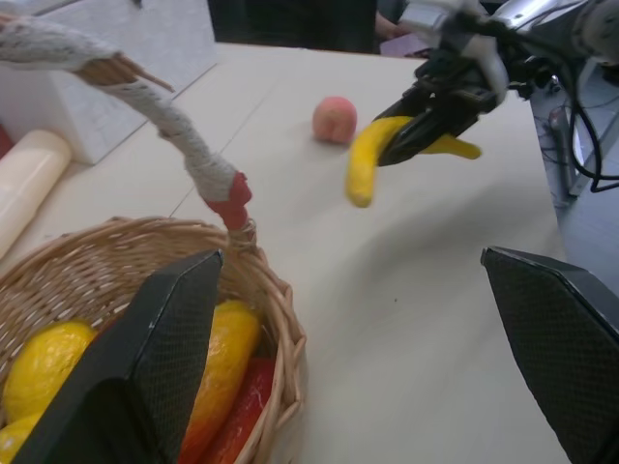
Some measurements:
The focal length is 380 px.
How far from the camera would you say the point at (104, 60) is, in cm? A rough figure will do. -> 13 cm
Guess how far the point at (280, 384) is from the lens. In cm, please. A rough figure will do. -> 18 cm
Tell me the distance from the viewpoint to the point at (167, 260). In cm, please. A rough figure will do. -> 28 cm
